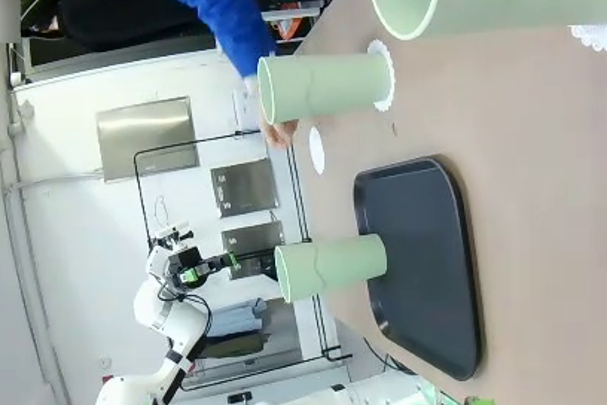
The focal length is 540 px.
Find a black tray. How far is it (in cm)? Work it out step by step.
Location: (409, 201)
Edge pixels: (402, 162), (436, 367)
Apparent size = sqrt((436 - 402)**2 + (367 - 162)**2) = 208 px
Physical size ~ 26.4 cm
Distance from the camera = focal length * physical size / apparent size = 540 * 26.4 / 208 = 68.5 cm
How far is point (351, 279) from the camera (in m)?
0.805
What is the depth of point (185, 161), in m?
4.302
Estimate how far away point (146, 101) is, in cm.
425.4
